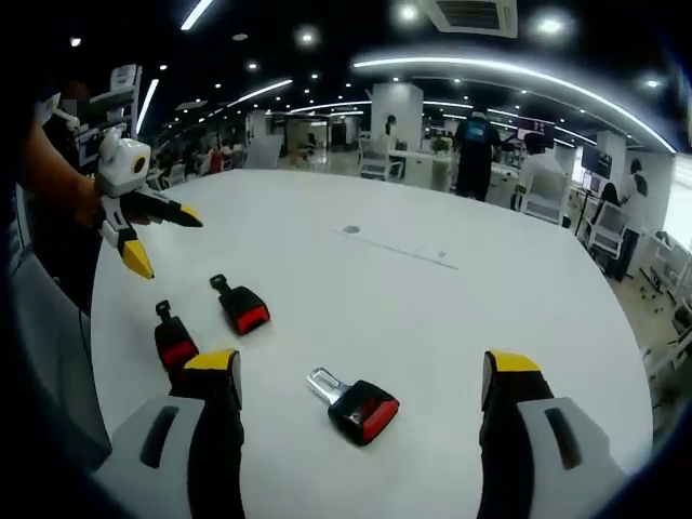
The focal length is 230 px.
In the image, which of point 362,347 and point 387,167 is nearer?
point 362,347

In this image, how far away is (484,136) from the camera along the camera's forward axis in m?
1.998

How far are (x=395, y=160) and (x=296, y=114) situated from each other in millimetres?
4080

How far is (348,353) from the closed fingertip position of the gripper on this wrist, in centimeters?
13.2

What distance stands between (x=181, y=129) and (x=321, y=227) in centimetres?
647.7

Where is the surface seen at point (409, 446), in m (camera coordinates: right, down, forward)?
(0.050, 0.168, 0.147)

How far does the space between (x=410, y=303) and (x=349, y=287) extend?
98mm

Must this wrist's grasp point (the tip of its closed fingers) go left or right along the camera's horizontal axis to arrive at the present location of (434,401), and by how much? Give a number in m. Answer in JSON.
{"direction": "right", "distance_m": 0.078}

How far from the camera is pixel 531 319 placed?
274 mm

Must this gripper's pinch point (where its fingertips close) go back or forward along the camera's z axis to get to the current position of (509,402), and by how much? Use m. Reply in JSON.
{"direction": "back", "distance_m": 0.072}

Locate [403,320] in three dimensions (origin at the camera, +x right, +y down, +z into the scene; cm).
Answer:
(6.8, 8.5, 29.3)

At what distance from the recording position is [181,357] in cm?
18.8

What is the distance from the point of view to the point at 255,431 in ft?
0.499

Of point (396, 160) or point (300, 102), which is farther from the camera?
point (300, 102)

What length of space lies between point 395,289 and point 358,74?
553.7 cm

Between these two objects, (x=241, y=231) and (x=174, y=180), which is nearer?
(x=241, y=231)

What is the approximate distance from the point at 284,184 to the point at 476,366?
1.094 m

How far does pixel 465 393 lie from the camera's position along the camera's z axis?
0.190 meters

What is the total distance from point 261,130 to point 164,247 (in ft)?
20.105

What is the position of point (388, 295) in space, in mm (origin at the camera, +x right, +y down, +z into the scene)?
(54, 58, 340)

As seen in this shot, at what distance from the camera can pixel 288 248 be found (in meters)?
0.472

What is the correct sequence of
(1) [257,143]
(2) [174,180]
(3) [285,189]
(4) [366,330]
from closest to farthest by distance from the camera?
(4) [366,330] → (3) [285,189] → (1) [257,143] → (2) [174,180]

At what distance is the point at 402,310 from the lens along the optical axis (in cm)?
31.0

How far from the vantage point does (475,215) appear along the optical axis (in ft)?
2.302

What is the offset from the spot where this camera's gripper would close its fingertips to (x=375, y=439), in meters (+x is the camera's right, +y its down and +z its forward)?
(0.016, 0.101, 0.030)

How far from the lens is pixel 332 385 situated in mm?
208

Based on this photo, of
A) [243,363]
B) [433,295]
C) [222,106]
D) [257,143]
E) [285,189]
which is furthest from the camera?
[222,106]
